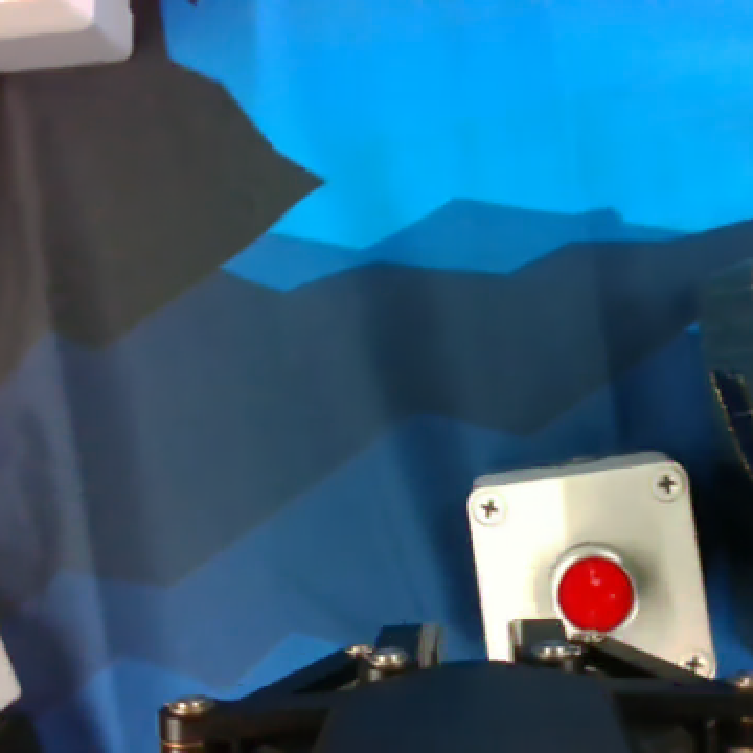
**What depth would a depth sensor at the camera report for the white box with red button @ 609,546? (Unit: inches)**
12.2 inches

